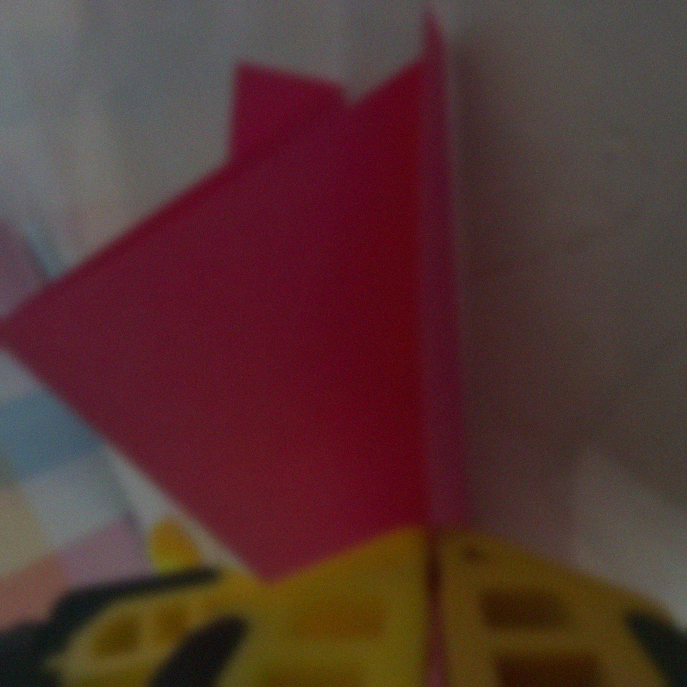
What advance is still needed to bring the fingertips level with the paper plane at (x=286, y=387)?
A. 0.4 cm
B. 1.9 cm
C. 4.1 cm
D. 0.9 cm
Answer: C
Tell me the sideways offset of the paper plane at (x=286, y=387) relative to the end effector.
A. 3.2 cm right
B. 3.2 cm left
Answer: B
